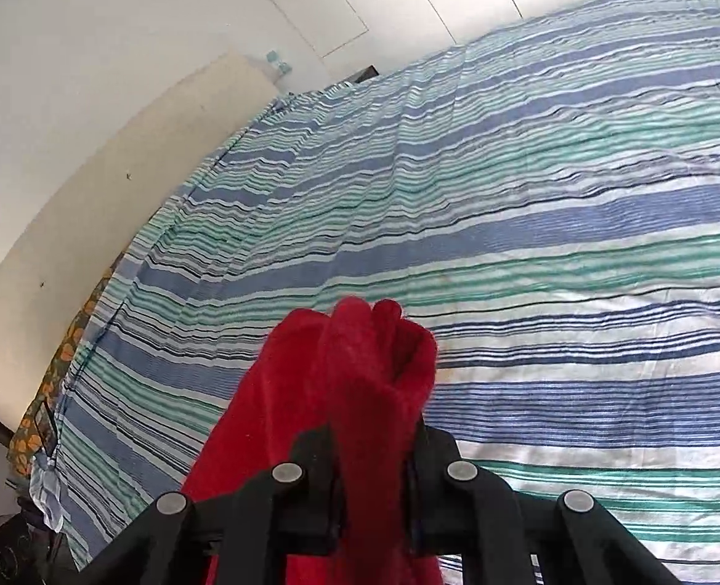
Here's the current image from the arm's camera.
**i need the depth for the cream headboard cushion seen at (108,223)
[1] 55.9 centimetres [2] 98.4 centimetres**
2

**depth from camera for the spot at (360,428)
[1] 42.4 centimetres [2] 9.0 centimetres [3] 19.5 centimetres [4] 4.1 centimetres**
2

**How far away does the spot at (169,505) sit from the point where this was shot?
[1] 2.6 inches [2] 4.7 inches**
1

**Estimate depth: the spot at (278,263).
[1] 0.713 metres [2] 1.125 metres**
1

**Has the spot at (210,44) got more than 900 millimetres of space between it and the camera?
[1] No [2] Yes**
2

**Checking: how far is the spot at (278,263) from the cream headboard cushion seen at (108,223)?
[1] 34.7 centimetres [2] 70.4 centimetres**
2

